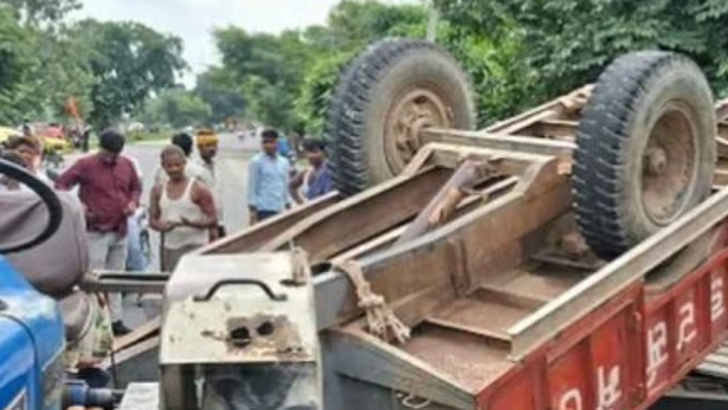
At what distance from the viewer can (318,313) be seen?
4871 millimetres

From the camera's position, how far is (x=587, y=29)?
11.6 metres

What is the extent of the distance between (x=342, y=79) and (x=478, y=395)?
92.6 inches

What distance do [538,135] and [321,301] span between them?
281 cm

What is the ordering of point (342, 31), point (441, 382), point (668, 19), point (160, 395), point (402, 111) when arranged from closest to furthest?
point (160, 395)
point (441, 382)
point (402, 111)
point (668, 19)
point (342, 31)

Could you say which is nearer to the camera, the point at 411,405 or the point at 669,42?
the point at 411,405

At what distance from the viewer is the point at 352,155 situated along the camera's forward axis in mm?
6491

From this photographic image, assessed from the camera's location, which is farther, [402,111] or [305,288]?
[402,111]

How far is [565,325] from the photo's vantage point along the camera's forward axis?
5.11 meters

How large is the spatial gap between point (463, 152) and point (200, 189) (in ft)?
12.3

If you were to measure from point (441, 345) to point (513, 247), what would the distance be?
902mm

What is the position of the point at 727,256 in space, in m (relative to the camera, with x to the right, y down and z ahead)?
(1.83, 0.26, 6.22)

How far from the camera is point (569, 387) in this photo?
17.3 feet

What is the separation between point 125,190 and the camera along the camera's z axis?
976 centimetres

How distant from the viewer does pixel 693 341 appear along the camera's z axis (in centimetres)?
606

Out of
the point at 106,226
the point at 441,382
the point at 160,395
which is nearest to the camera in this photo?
the point at 160,395

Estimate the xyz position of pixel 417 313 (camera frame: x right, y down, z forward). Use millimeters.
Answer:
(232, 468, 5388)

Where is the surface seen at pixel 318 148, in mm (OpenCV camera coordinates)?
(-466, -581, 13073)

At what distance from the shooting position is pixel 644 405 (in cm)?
575

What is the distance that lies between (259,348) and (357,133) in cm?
304

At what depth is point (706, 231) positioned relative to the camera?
19.7 ft

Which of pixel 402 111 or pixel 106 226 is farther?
pixel 106 226

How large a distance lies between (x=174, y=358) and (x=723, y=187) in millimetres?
3815
